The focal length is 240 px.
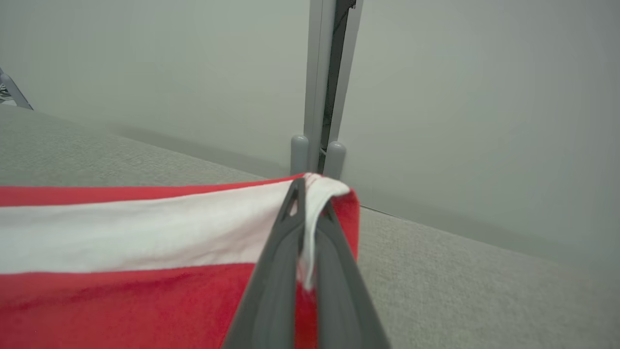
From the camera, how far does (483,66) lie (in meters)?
0.320

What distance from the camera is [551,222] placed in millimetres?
395

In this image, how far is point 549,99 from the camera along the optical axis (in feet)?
1.032

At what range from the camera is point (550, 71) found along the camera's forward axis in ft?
0.974

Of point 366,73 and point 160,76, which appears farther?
point 160,76

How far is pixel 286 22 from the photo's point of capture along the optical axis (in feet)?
1.169

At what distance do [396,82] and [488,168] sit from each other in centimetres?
21.8

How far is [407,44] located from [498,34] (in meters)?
0.111

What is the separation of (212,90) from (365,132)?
306 mm

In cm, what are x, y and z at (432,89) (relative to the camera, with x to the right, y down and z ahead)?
(18.8, -12.4, 35.9)

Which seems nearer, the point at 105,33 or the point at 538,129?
the point at 538,129

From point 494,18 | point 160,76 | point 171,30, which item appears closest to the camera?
point 494,18

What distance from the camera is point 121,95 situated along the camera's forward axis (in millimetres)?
526

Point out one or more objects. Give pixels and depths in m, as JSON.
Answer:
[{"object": "grey metal post", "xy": [316, 72], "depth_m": 0.384}]

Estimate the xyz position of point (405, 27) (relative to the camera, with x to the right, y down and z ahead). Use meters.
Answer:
(0.132, -0.199, 0.324)

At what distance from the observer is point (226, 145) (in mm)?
540

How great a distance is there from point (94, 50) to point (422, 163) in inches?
27.96

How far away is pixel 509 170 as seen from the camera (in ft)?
1.269
